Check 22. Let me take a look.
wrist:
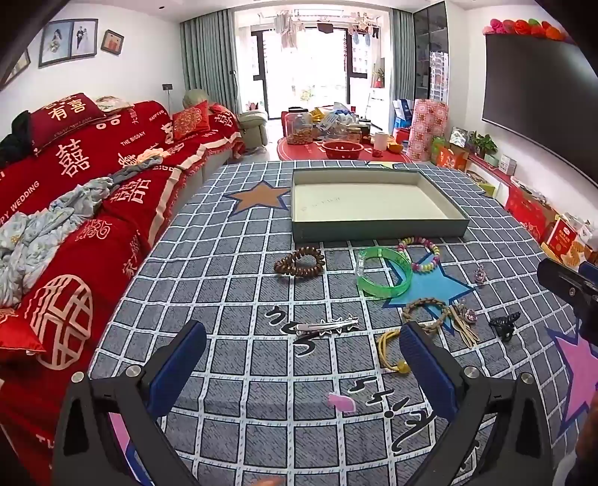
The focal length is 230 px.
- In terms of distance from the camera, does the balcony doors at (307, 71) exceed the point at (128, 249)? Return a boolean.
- true
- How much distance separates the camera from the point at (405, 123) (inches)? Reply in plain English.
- It's 100.9 inches away.
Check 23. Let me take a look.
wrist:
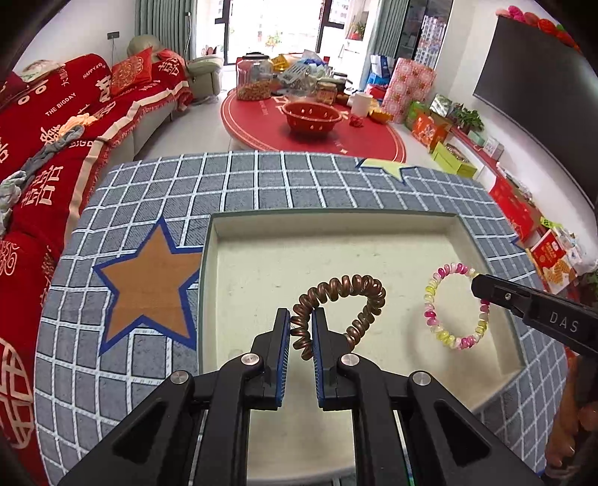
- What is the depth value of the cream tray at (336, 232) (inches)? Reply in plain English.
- 9.2 inches from the camera.
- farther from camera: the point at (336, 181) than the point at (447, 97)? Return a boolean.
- false
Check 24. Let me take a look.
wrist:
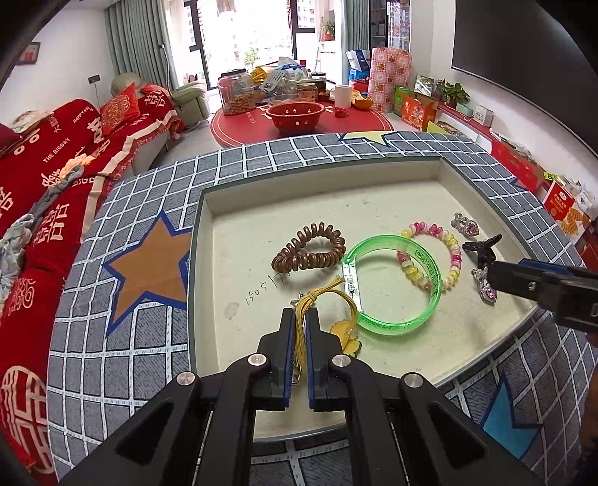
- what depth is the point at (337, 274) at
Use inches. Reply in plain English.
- Close to 6.8 inches.
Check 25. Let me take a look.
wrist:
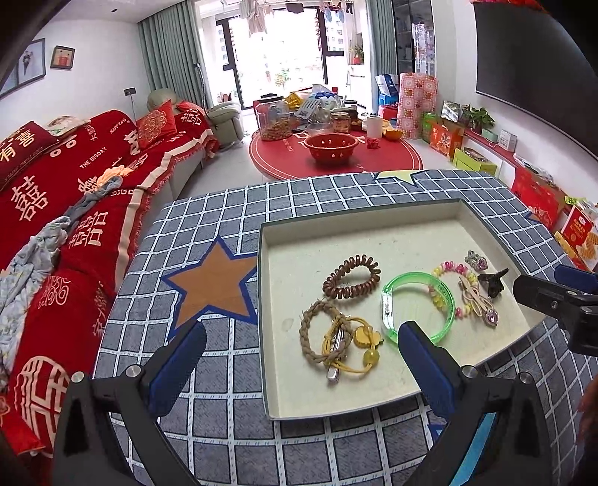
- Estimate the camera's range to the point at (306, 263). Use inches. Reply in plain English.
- 10.3 inches, roughly.
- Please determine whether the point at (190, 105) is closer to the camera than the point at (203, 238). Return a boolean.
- false
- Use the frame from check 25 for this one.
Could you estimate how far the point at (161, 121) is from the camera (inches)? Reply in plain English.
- It's roughly 57.1 inches from the lens.
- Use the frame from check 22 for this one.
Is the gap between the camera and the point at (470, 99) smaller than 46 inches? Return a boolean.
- false
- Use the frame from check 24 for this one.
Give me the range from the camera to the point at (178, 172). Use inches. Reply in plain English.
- Roughly 12.2 inches from the viewpoint.
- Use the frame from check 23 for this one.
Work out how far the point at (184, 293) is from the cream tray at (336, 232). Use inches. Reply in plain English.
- About 6.2 inches.
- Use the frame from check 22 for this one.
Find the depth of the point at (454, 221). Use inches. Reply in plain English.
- I'd estimate 11.8 inches.
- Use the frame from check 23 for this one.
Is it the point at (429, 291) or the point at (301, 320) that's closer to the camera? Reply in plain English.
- It looks like the point at (301, 320) is nearer.
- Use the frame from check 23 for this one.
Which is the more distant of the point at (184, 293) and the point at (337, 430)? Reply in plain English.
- The point at (184, 293) is the farther one.
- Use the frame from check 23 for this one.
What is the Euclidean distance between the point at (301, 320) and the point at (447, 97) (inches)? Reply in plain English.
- I get 113.2 inches.
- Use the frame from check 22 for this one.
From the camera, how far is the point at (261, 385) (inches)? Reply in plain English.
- Roughly 6.9 inches from the viewpoint.
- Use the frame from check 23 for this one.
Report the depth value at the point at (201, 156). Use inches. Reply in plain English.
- 12.0 inches, roughly.
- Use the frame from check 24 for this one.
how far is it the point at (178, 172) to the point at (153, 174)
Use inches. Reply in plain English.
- Estimated: 2.2 inches.
